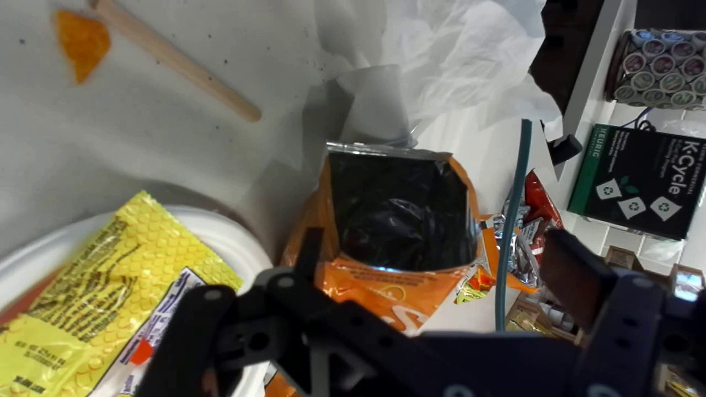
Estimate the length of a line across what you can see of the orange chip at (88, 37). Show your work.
Real size: about 1.6 cm
Edges: (61, 50), (107, 29)
Size in the image = sqrt((107 - 61)^2 + (50 - 29)^2) = 51 px
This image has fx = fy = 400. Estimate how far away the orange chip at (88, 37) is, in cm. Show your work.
Distance = focal length * real size / size in the image = 400 * 1.6 / 51 = 12.5 cm
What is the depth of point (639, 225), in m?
1.041
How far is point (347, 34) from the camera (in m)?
0.229
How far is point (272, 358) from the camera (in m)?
0.116
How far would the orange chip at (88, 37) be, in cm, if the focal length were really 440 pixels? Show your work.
Distance = focal length * real size / size in the image = 440 * 1.6 / 51 = 13.8 cm
